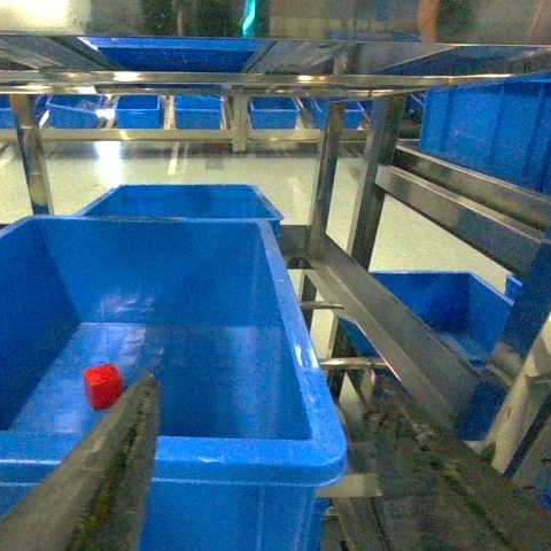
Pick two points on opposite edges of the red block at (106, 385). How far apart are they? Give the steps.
True span ≈ 4.3 cm
Edges: (85, 391), (123, 381)
Apparent span = √((123 - 85)² + (391 - 381)²) = 39 px
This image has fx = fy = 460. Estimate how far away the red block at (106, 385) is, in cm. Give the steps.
Distance from the camera = focal length × true span / apparent span = 460 × 4.3 / 39 = 50.7 cm
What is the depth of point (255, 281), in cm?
67.1
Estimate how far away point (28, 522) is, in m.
0.06
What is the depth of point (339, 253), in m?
1.01
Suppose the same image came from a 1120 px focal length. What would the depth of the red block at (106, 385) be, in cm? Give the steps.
Distance from the camera = focal length × true span / apparent span = 1120 × 4.3 / 39 = 123.5 cm
